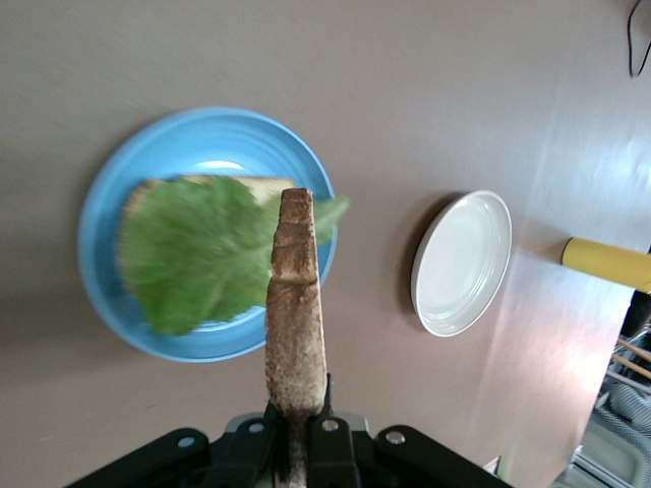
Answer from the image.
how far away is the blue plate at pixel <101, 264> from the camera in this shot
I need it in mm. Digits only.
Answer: 263
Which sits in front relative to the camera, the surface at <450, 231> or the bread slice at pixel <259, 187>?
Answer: bread slice at pixel <259, 187>
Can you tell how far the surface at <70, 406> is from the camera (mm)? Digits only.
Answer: 290
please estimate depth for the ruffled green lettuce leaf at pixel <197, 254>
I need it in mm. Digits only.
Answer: 281
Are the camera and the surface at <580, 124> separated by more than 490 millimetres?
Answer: Yep
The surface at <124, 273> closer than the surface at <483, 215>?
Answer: Yep
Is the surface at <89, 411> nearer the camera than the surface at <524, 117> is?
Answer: Yep
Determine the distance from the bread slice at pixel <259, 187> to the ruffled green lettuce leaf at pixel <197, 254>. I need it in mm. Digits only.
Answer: 74
